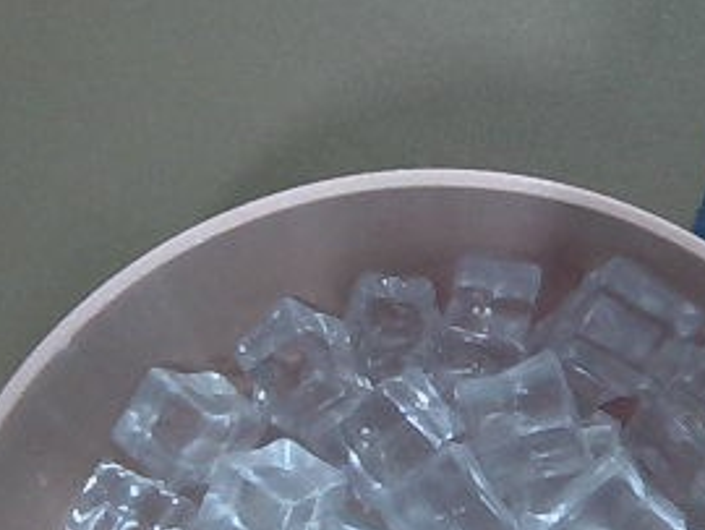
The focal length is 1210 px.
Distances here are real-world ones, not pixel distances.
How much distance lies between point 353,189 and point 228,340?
6.7 centimetres

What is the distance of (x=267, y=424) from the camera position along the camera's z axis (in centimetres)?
28.2

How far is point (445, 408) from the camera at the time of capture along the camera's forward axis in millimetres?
273

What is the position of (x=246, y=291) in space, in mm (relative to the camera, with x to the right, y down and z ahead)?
(-23, 6, 268)

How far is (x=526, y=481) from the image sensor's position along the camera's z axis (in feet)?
0.865

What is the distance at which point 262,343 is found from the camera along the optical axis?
0.935 ft

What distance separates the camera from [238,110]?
13.15 inches

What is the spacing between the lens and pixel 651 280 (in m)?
0.249

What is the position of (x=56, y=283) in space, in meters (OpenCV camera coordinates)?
(-0.079, 0.005, 0.337)

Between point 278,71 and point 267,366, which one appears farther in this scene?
point 278,71

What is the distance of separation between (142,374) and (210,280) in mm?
32

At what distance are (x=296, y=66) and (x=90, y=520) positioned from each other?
0.132m

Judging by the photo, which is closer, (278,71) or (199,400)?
(199,400)

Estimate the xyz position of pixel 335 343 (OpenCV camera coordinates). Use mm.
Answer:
(-4, 18, 284)

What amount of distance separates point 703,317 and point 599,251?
0.026 meters

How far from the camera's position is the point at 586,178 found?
0.322 metres

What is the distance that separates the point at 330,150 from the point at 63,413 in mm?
111

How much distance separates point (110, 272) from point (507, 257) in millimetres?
120

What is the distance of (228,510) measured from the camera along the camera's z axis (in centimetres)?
27.4

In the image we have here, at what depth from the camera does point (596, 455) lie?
0.264m
